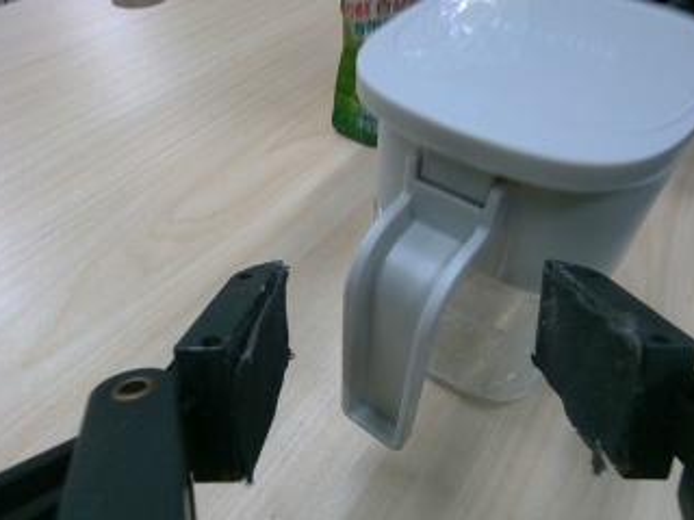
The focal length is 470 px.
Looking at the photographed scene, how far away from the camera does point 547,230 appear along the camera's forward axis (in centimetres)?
9.7

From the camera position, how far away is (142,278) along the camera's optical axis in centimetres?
21.4

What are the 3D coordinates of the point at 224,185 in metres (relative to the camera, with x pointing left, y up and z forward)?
(0.065, 0.040, 0.256)

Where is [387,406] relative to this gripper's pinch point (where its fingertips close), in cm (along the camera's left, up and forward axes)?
(0.6, -3.4, 1.9)

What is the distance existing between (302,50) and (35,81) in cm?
18.4

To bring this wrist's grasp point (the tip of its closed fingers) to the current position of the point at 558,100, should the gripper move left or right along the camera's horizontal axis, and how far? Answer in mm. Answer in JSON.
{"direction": "right", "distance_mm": 26}

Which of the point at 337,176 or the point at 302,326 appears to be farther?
the point at 337,176

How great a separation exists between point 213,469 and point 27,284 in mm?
183

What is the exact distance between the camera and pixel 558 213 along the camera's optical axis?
0.323ft

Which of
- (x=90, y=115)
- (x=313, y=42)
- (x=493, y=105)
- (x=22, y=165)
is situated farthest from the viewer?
(x=313, y=42)

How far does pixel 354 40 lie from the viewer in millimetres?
240

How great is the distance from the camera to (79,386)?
180 millimetres

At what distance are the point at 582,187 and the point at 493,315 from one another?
0.056 m

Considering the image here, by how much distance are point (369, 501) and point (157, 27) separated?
0.395 metres

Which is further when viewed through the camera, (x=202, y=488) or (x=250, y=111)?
(x=250, y=111)

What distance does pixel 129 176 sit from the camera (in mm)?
263

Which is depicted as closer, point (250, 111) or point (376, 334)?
point (376, 334)

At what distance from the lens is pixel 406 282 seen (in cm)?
10.4

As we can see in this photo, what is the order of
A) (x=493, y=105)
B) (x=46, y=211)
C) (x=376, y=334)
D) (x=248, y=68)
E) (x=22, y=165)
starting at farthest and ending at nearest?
(x=248, y=68) > (x=22, y=165) > (x=46, y=211) > (x=376, y=334) > (x=493, y=105)

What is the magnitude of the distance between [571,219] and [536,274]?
0.55 inches

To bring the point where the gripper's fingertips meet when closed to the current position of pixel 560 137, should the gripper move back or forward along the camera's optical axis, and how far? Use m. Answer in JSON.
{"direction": "back", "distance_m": 0.028}

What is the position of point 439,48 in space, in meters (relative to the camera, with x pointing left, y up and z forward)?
(-0.021, 0.049, 0.107)

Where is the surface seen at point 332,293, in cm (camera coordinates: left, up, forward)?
(0.6, -1.5, 20.5)

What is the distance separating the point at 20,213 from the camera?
9.60 inches

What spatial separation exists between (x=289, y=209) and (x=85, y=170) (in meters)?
0.119

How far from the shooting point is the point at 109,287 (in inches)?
8.31

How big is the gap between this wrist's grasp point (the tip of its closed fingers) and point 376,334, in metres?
0.015
